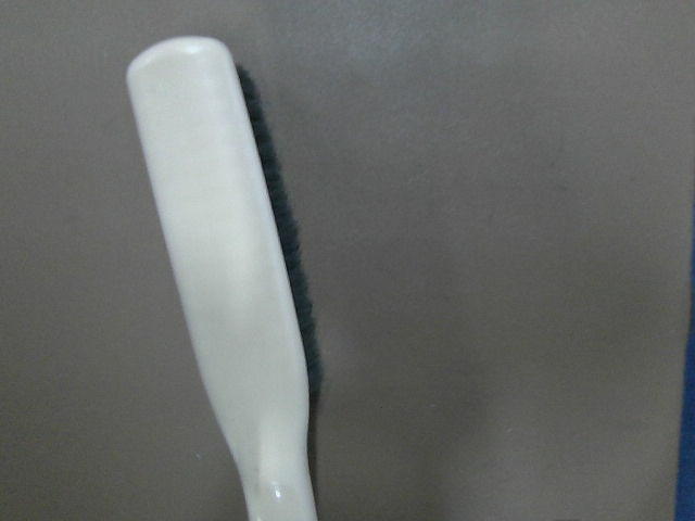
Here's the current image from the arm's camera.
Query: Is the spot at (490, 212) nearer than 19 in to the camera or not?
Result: yes
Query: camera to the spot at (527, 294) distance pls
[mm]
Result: 226 mm
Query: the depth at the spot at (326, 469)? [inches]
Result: 9 in
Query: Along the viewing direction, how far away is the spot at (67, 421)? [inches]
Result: 10 in
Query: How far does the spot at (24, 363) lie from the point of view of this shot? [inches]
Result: 9 in
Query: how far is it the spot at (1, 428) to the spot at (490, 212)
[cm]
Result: 26 cm
